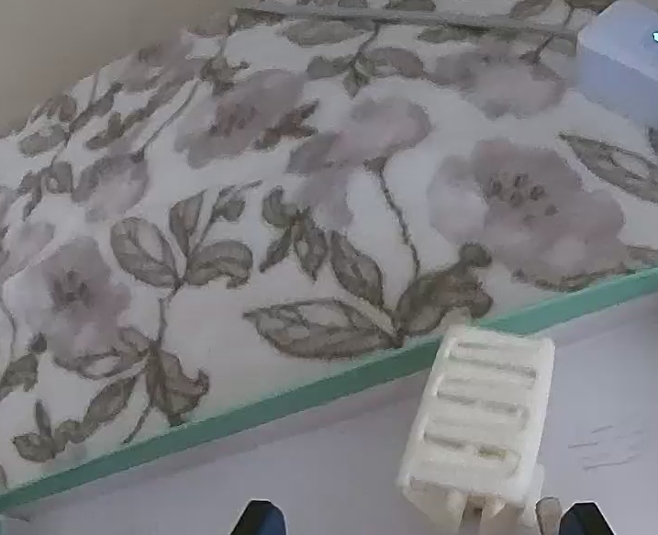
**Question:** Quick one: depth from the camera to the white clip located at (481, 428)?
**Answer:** approximately 5.0 inches

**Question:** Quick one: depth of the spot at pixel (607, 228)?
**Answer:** approximately 7.7 inches

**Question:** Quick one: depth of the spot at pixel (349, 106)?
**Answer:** approximately 10.6 inches

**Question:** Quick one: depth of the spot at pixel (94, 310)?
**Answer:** approximately 10.2 inches

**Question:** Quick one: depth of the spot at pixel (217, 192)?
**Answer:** approximately 10.1 inches

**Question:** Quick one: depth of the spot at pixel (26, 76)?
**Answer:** approximately 16.2 inches

